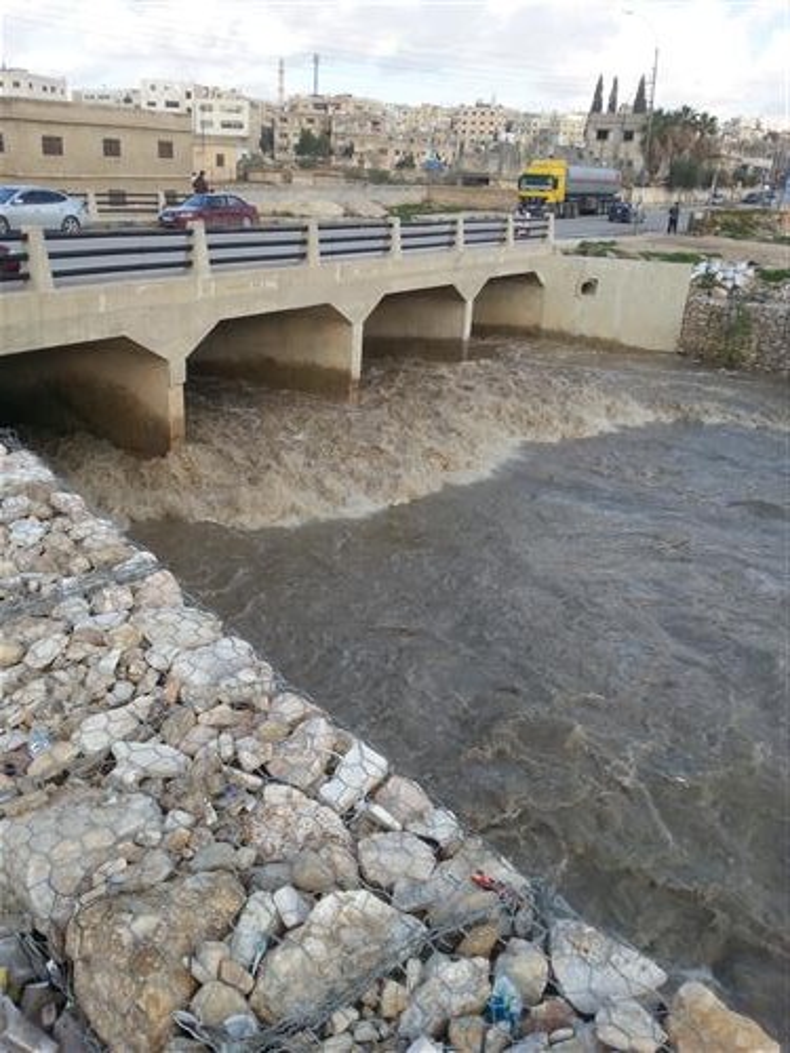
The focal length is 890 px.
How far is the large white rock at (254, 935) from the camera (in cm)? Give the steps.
Edge pixels: (271, 894), (238, 962)
True size ≈ 34.6 cm
Size in the image = sqrt((271 - 238)^2 + (962 - 894)^2) = 76 px
Depth = focal length * true size / size in the image = 890 * 34.6 / 76 = 405.2 cm
